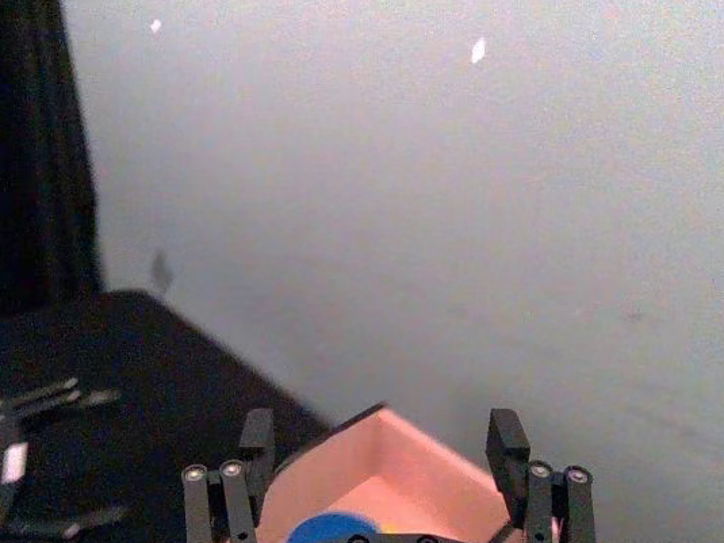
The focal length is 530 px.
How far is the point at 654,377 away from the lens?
31.5 cm

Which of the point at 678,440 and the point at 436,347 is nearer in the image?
the point at 678,440

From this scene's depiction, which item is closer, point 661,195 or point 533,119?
point 661,195

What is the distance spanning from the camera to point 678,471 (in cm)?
32.0

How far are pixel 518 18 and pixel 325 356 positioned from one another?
0.350 m

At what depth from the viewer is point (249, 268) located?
1.948ft

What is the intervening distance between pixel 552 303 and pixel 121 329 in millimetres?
564

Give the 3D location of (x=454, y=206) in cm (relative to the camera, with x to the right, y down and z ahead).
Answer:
(6.6, -4.7, 38.3)

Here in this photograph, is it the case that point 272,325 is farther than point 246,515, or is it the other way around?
point 272,325

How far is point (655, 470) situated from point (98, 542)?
39.7 centimetres

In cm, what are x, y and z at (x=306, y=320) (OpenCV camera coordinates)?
(-5.6, 4.9, 54.3)

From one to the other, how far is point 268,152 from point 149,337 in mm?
319

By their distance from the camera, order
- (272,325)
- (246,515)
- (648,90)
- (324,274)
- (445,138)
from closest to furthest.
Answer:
(246,515) → (648,90) → (445,138) → (324,274) → (272,325)

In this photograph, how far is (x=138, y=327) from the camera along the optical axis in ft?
2.319

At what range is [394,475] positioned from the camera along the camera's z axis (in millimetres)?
357

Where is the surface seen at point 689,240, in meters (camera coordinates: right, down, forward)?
(0.175, -0.017, 0.283)

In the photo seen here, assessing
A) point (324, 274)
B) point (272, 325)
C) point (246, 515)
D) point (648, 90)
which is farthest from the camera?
point (272, 325)

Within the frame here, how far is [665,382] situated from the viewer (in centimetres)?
31.2

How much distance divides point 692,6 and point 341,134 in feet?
0.850

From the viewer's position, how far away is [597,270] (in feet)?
1.059

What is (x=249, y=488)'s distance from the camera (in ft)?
0.435

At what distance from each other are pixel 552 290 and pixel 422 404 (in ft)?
0.542

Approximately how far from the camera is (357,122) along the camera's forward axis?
427mm
